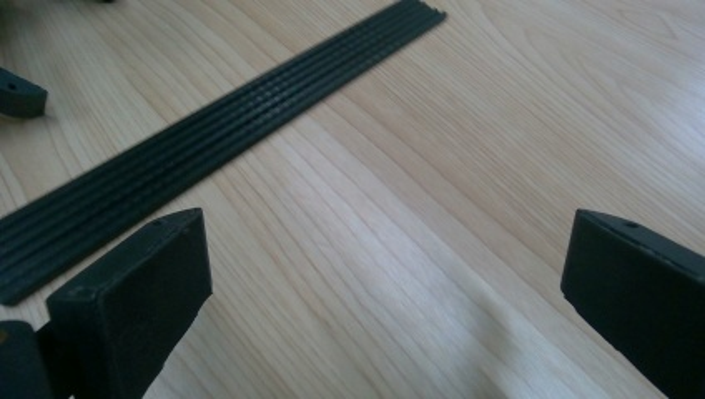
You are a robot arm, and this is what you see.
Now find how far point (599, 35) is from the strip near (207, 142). 207 mm
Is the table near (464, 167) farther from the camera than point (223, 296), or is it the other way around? the table near (464, 167)
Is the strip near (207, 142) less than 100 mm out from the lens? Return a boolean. false
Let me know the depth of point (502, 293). 128 mm
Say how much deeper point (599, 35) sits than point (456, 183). 39 mm
